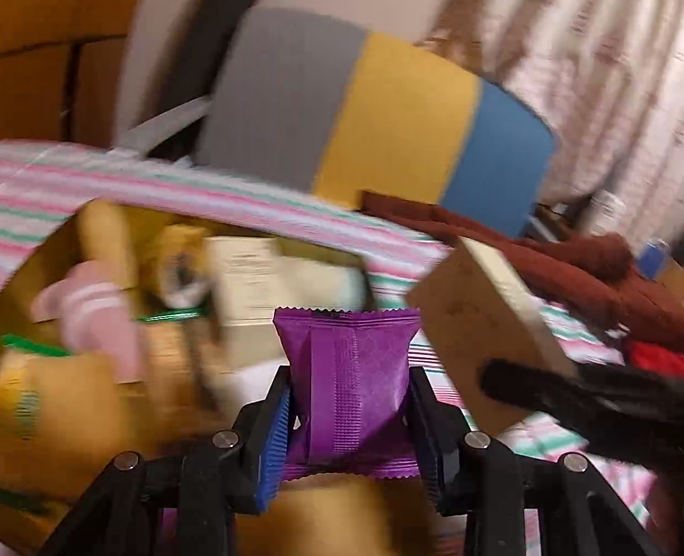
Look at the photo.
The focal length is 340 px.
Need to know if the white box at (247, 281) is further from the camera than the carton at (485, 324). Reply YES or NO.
YES
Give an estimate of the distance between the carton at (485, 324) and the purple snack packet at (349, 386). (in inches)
Just about 3.7in.
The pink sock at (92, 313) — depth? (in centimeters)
16.7cm from the camera.
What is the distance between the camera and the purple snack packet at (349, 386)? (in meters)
Around 0.099m.
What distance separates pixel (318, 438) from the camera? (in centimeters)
About 9.3cm.
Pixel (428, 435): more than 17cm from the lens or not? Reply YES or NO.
NO
